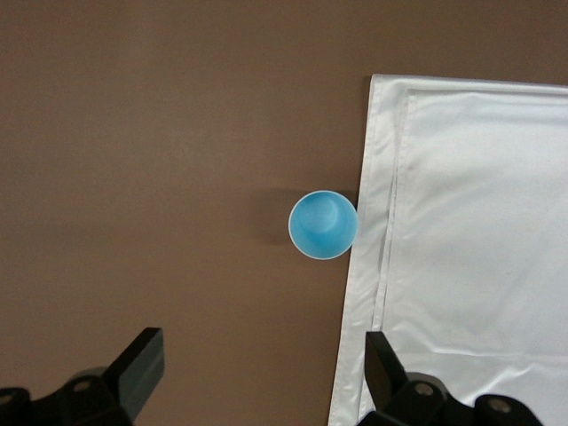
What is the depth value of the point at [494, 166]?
0.441 m
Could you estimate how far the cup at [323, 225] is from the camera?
0.458 m
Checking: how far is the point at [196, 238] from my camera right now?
0.465 m
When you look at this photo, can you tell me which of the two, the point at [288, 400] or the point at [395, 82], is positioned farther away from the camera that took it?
the point at [288, 400]
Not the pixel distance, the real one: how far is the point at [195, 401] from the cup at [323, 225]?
0.321 m
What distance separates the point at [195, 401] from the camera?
0.503 m
